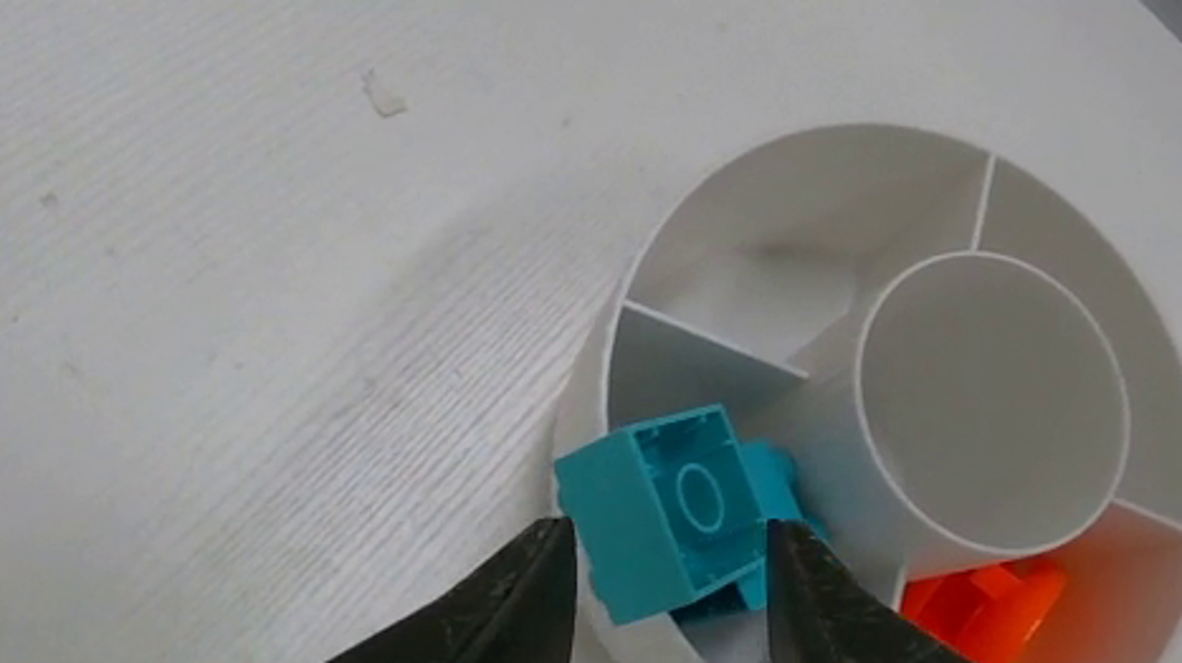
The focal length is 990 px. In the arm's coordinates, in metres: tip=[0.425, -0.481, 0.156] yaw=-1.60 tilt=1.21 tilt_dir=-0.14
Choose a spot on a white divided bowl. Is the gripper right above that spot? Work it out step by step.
White divided bowl: at (902, 315)
Where the gripper would land: (639, 557)
Error right in the picture ≈ 0.058 m
Error up in the picture ≈ 0.055 m
Picture right, in the arm's axes = (cos(yaw), sin(yaw)) = (cos(-1.60), sin(-1.60)) = (-0.029, -1.000)
Picture up, in the arm's axes = (-sin(yaw), cos(yaw)) = (1.000, -0.029)
Move = error right × picture right + error up × picture up = 0.058 × (-0.029, -1.000) + 0.055 × (1.000, -0.029) = (0.053, -0.060) m
Target = tip + move = (0.425, -0.481) + (0.053, -0.060) = (0.478, -0.541) m
Length of the move = √(0.053² + (-0.060)²) = 0.080 m
Lined up (within 0.02 m)? 0.080 ≥ 0.02, so no
